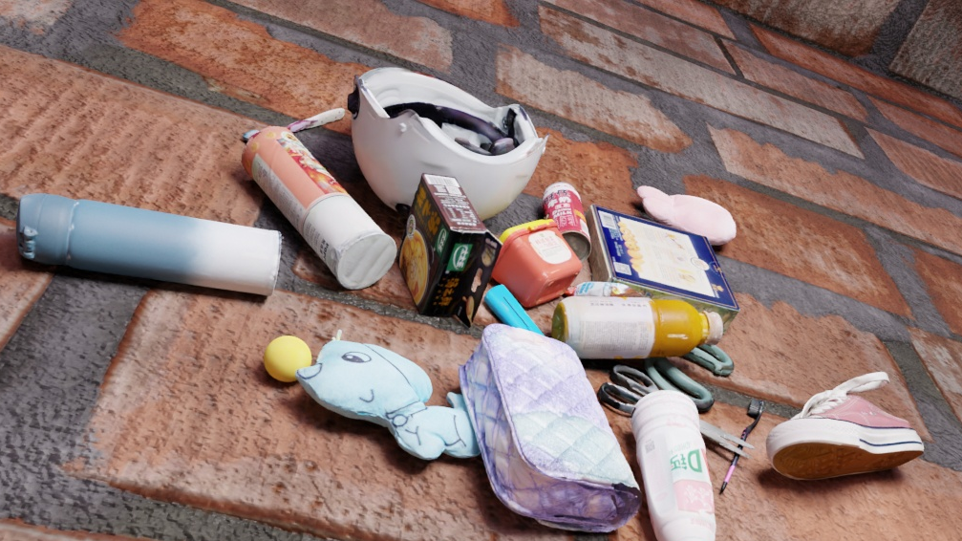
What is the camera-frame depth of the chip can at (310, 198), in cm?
94.6
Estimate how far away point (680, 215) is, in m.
1.28
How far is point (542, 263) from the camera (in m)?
0.97
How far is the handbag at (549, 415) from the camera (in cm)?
79.6
